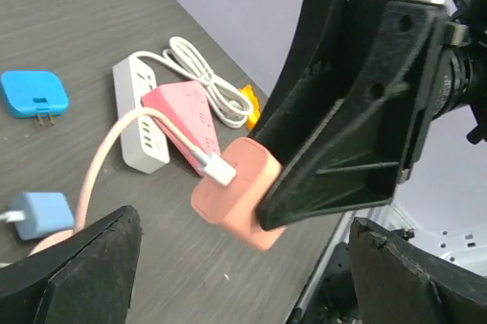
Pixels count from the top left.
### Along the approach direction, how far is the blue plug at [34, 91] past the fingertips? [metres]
about 0.292 metres

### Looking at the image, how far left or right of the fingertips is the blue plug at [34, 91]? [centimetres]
24.6 centimetres left

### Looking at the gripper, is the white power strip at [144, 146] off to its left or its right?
left

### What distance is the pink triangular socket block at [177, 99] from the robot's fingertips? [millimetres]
about 423 millimetres

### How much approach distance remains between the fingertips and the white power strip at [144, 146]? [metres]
about 0.255 metres

